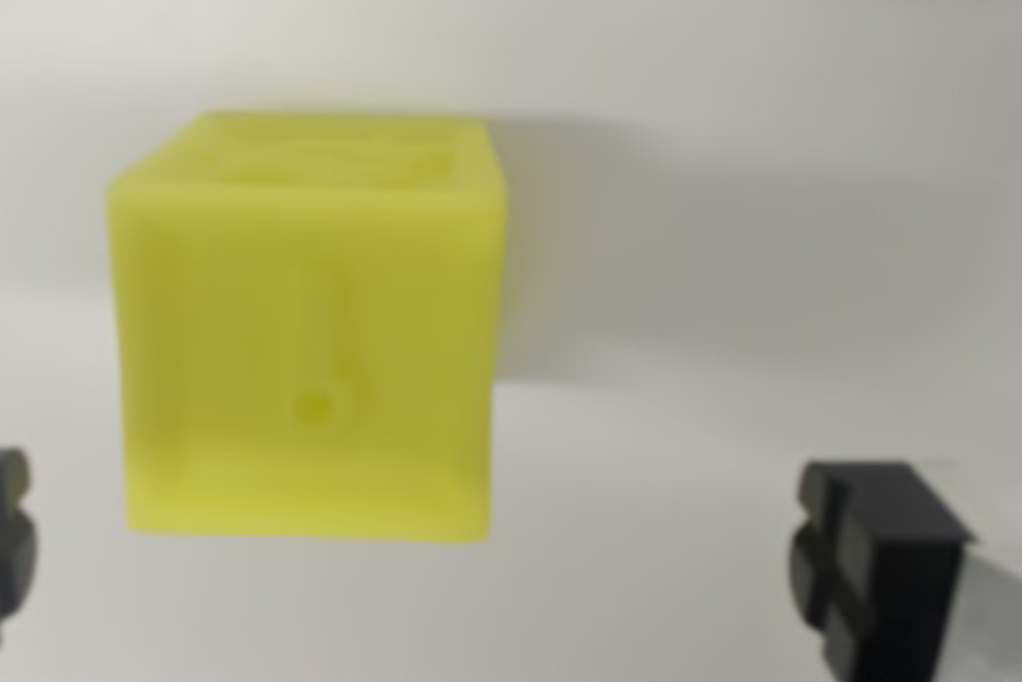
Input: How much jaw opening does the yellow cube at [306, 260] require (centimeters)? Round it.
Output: Approx. 5 cm
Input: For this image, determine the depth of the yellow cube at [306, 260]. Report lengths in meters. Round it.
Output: Approx. 0.14 m
